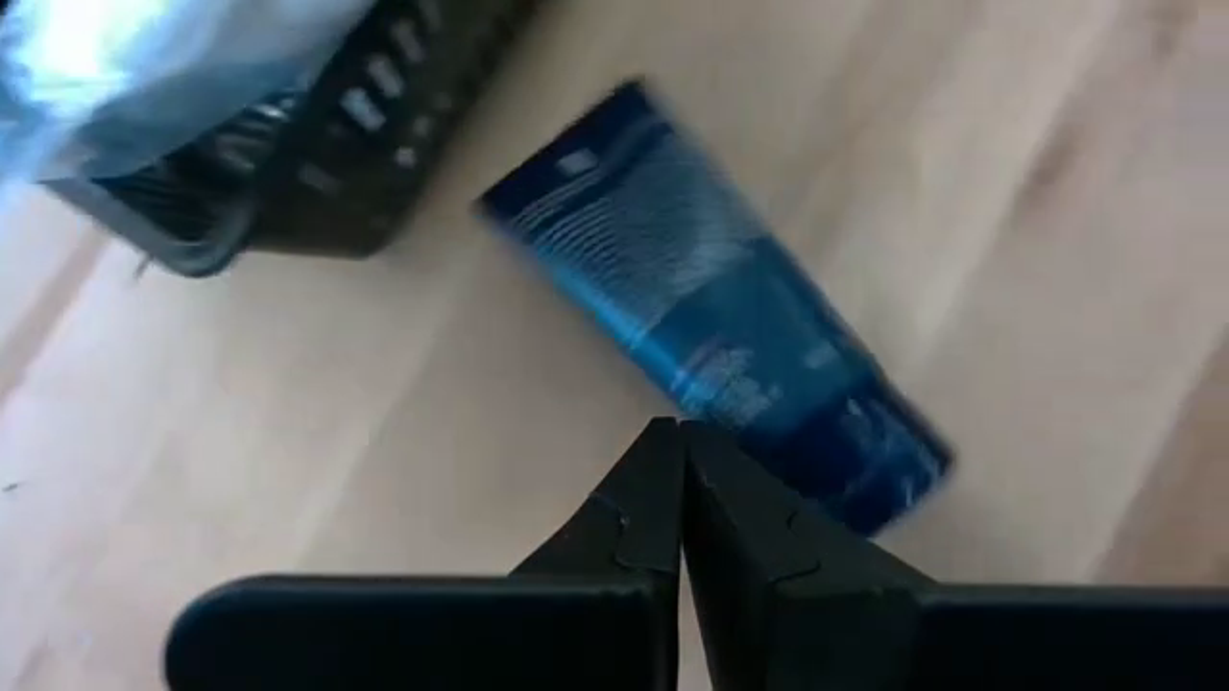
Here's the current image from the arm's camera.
- Sanity check: how long is the blue tube seen at (721,329) really in cm?
= 9.7
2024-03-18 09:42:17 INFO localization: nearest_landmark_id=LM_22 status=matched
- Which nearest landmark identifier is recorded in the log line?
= The recorded nearest landmark identifier is LM_22.
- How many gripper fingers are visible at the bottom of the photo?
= Two gripper fingers are visible.
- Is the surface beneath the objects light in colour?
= Yes, the surface is light in colour.
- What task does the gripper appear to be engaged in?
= The gripper appears to be reaching for a blue tube, presumably to pick it up.
- More than 6 cm wide: is that true of the blue tube seen at (721,329)? Answer yes or no.
= No.
